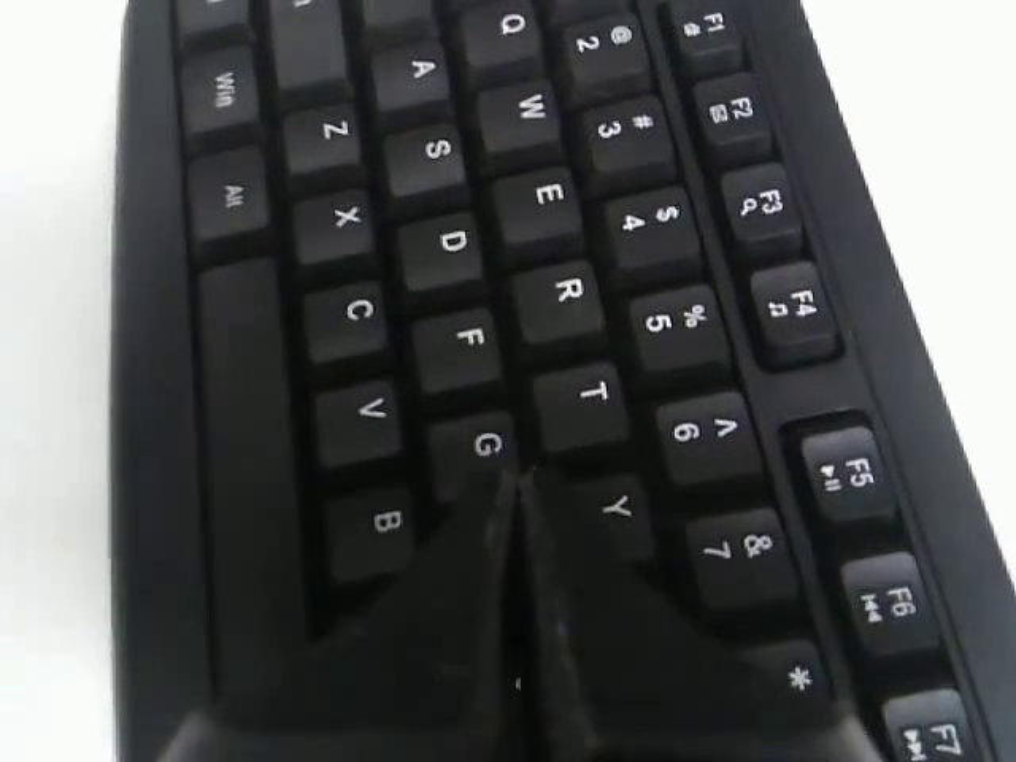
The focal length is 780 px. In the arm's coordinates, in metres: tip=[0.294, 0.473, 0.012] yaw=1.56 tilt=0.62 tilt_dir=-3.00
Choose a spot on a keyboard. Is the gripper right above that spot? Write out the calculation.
Keyboard: at (438, 242)
Where the gripper would land: (519, 568)
Gap right in the picture: about -0.016 m
Gap up in the picture: about 0.056 m
Picture right, in the arm's axes = (cos(yaw), sin(yaw)) = (cos(1.56), sin(1.56)) = (0.011, 1.000)
Picture up, in the arm's axes = (-sin(yaw), cos(yaw)) = (-1.000, 0.011)
Move = gap right * picture right + gap up * picture up = -0.016 * (0.011, 1.000) + 0.056 * (-1.000, 0.011) = (-0.056, -0.015) m
Target = tip + move = (0.294, 0.473) + (-0.056, -0.015) = (0.238, 0.458) m
Length of the move = sqrt((-0.056)^2 + (-0.015)^2) = 0.058 m
Lined up (within 0.02 m)? 0.058 >= 0.02, so no
